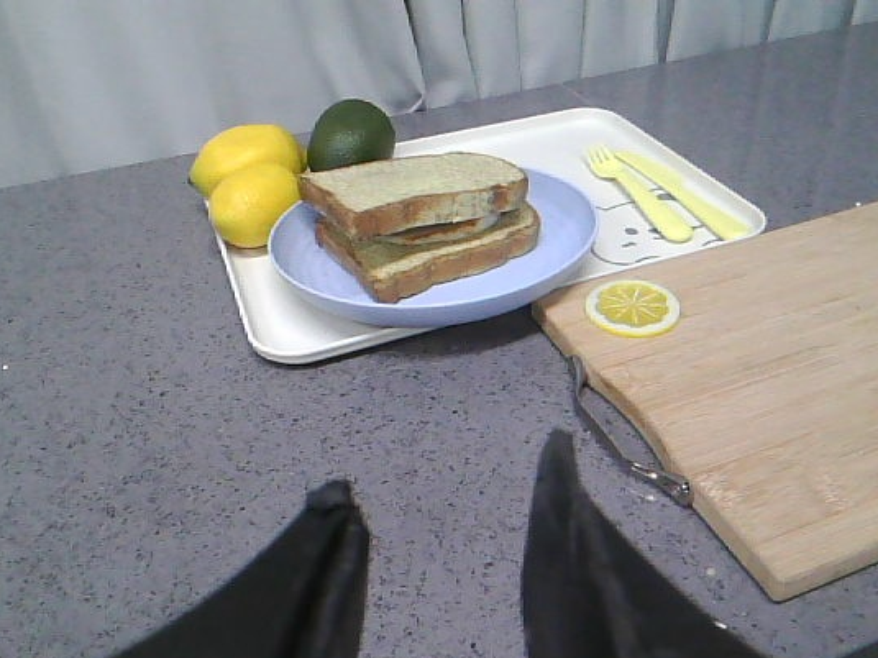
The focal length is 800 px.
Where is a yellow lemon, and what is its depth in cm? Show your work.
Location: (240, 146)
Edges: (191, 169), (298, 141)
Size in pixels = sqrt((298 - 191)^2 + (169 - 141)^2) = 111 px
True size ≈ 8.3 cm
Distance from the camera = focal length * true size / size in pixels = 800 * 8.3 / 111 = 59.8 cm
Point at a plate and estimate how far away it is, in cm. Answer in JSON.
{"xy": [335, 279], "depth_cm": 54.7}
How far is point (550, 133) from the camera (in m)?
0.741
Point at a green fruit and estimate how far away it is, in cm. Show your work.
Location: (353, 132)
Edges: (310, 139), (390, 124)
Size in pixels = sqrt((390 - 310)^2 + (139 - 124)^2) = 81 px
True size ≈ 6.5 cm
Distance from the camera = focal length * true size / size in pixels = 800 * 6.5 / 81 = 64.2 cm
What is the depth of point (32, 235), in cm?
63.5
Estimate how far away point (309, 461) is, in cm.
42.9
